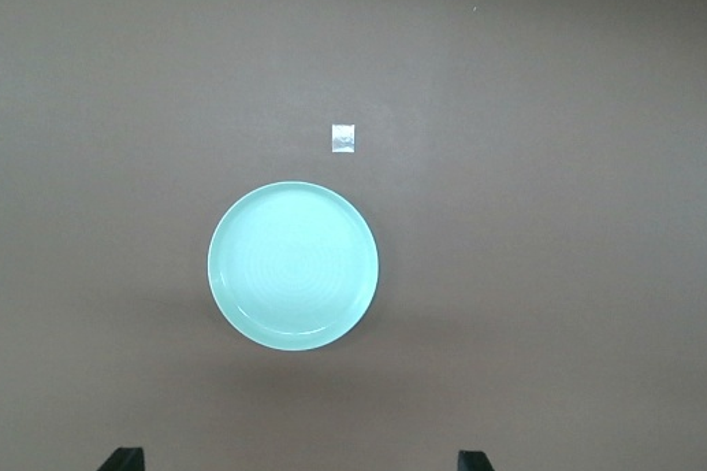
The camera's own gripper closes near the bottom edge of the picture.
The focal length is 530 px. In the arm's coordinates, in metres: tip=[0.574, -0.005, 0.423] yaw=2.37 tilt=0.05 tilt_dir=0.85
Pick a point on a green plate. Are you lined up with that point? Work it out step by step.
Green plate: at (294, 252)
Spot straight below the gripper: (326, 264)
Error right in the image ≈ -0.034 m
Error up in the image ≈ 0.014 m
Image right, in the arm's axes = (cos(yaw), sin(yaw)) = (cos(2.37), sin(2.37)) = (-0.717, 0.697)
Image up, in the arm's axes = (-sin(yaw), cos(yaw)) = (-0.697, -0.717)
Move = error right × image right + error up × image up = -0.034 × (-0.717, 0.697) + 0.014 × (-0.697, -0.717) = (0.015, -0.034) m
Target = tip + move = (0.574, -0.005) + (0.015, -0.034) = (0.589, -0.039) m
Distance to move = √(0.015² + (-0.034)²) = 0.037 m
Lined up (within 0.02 m)? 0.037 ≥ 0.02, so no
